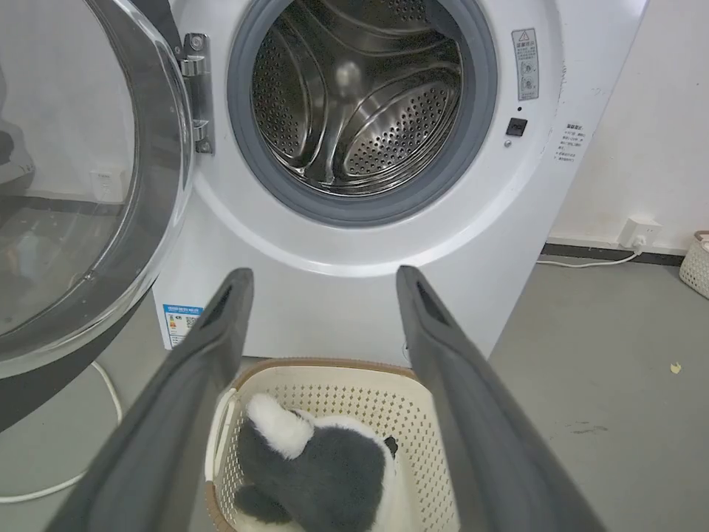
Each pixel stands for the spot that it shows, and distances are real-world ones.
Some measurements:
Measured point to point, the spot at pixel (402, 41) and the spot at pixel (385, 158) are 0.241 m apart.
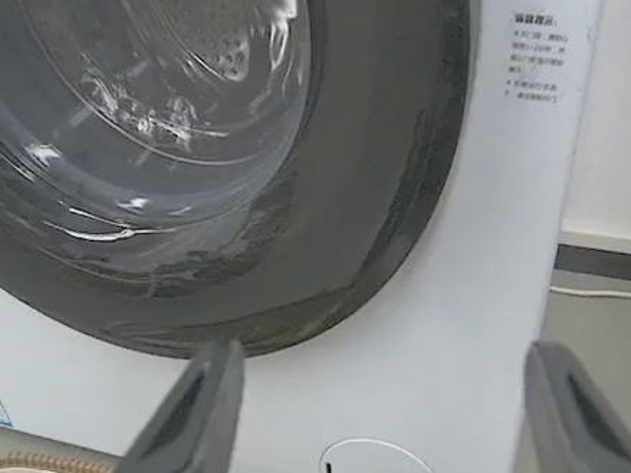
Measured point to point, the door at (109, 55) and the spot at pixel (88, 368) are 0.287 m apart.
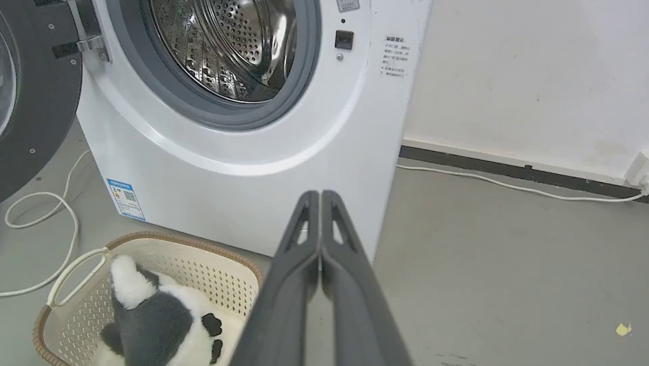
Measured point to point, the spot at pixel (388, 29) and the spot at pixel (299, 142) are 0.214 m apart.
